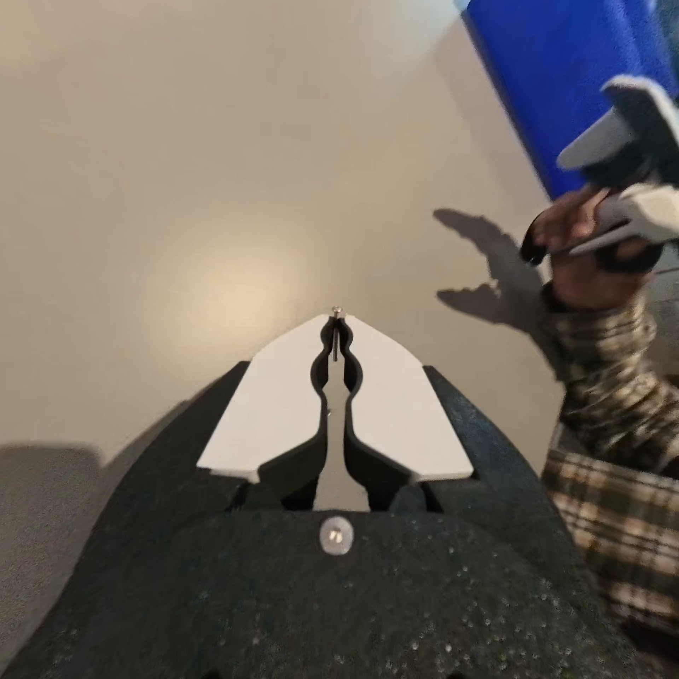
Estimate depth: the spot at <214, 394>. 8.2 cm
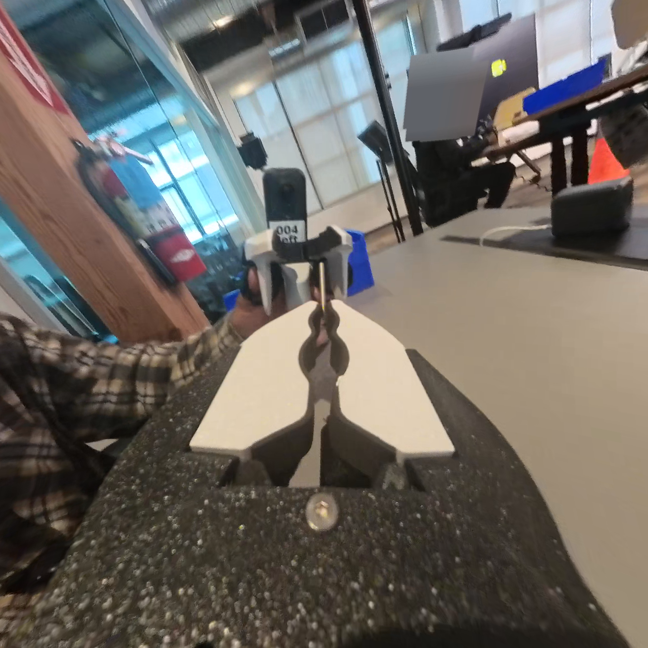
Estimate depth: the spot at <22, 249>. 355.1 cm
